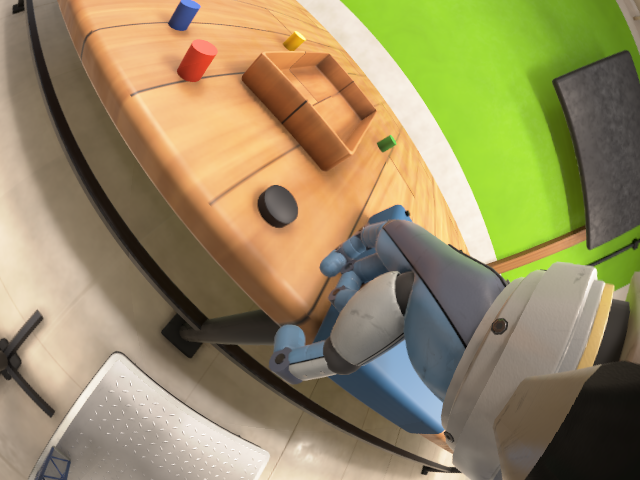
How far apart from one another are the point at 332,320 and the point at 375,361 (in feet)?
0.166

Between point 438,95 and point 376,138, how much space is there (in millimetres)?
1404

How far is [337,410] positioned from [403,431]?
33.89 inches

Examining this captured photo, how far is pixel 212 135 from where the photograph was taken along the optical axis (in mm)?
182

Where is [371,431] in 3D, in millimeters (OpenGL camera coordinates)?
(323, -1203, -1177)

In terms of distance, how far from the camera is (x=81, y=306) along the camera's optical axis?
48.2cm

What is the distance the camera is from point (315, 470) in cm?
82.0

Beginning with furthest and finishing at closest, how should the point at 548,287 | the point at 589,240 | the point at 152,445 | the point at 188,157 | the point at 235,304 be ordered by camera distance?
the point at 589,240
the point at 235,304
the point at 152,445
the point at 188,157
the point at 548,287

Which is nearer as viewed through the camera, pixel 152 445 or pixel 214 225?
pixel 214 225

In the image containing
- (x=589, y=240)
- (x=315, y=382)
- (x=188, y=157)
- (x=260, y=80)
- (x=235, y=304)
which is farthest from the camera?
(x=589, y=240)

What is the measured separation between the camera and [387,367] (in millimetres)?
159

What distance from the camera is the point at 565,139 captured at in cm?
106.7

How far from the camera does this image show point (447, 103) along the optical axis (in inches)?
55.04

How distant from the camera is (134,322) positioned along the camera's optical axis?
607 millimetres

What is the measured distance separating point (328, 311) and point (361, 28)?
1948 mm

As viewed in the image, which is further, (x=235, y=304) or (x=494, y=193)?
(x=494, y=193)

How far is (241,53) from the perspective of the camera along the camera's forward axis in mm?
252

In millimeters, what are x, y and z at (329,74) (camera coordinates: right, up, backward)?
(19, 333, -412)

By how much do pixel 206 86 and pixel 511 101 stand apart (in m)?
1.959

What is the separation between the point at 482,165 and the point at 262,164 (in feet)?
6.349

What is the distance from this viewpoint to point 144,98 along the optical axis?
0.454ft

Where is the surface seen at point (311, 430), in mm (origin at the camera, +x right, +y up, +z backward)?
(-41, -911, -917)

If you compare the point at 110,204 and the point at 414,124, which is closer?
the point at 110,204
